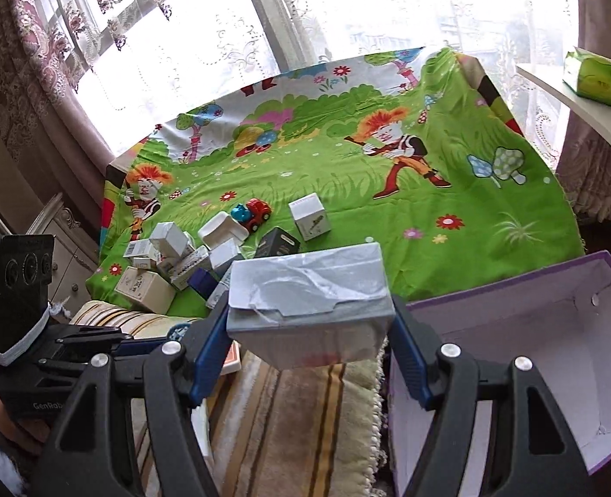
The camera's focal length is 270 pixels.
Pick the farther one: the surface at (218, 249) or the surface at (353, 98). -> surface at (353, 98)
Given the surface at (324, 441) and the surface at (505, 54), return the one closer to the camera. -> surface at (324, 441)
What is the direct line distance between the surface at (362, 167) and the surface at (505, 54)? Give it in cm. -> 56.6
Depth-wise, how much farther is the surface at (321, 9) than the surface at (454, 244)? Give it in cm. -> 20.9
